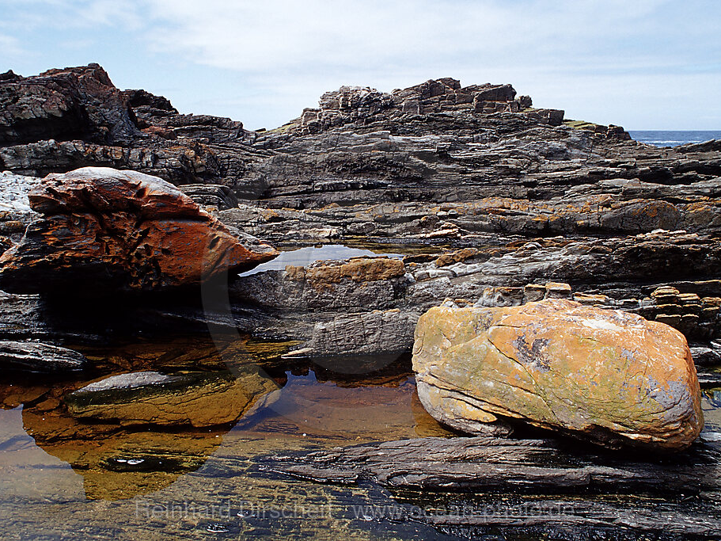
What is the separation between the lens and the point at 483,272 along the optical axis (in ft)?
30.3

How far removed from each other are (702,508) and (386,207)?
672 inches

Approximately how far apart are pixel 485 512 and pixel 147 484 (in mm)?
3696

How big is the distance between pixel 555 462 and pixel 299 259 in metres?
9.05

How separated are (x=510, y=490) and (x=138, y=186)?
24.6 feet

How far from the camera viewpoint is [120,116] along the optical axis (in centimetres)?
2881

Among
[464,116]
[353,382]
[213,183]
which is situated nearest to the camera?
[353,382]

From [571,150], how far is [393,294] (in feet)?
79.6

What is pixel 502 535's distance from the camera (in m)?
3.95

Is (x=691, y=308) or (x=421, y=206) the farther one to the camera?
(x=421, y=206)

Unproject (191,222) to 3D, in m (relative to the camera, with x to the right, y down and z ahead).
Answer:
(-3.20, -0.92, 7.60)

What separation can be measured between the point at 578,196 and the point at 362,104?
22633 millimetres

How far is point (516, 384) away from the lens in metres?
5.05

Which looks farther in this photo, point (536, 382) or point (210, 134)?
point (210, 134)

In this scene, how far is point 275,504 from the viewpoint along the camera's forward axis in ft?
13.9

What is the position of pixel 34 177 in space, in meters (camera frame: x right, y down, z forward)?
(-17.60, -5.00, 21.49)

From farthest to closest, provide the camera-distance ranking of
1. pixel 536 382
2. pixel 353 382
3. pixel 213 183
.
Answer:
pixel 213 183
pixel 353 382
pixel 536 382

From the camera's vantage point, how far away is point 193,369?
6948 millimetres

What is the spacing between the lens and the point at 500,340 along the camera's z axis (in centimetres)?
542

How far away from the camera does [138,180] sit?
741 cm

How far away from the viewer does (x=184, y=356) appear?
7318mm

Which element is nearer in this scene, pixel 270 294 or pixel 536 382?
pixel 536 382

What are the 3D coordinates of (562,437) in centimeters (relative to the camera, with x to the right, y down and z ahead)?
(241, 200, 487)
